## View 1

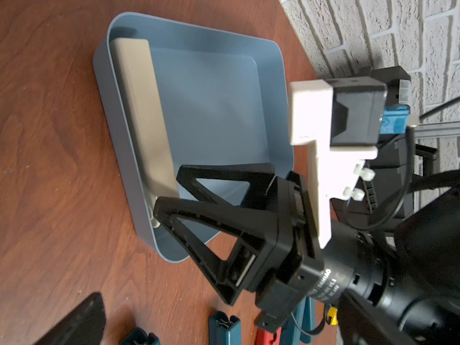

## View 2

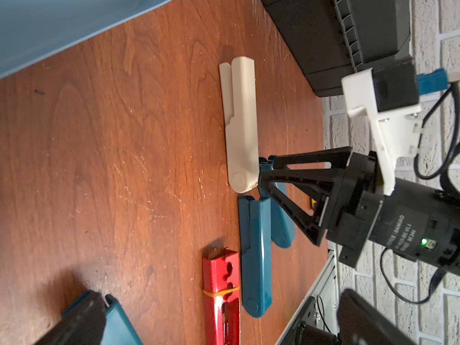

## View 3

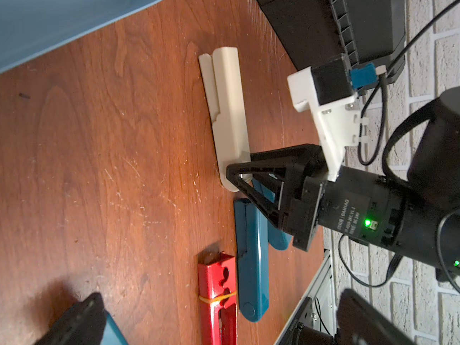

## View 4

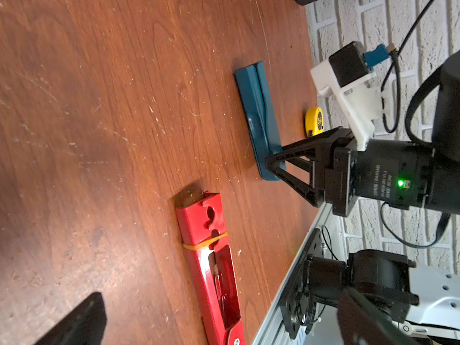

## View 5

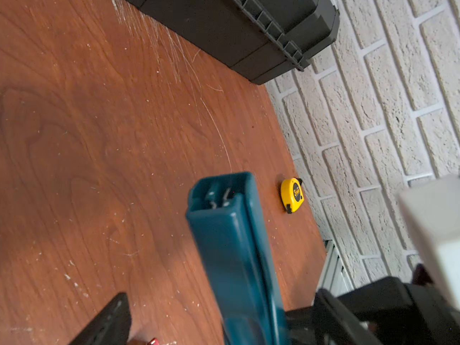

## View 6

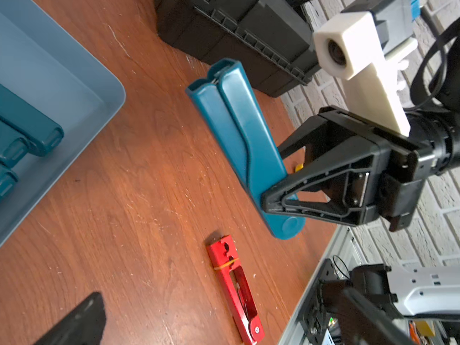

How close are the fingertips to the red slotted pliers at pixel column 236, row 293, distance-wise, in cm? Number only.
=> 28.5
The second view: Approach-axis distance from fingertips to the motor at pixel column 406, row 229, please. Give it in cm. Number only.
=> 7.8
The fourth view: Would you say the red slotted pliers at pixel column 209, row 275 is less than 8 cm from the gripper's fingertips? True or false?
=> False.
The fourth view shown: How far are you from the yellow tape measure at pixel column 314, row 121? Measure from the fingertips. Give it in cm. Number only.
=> 43.0
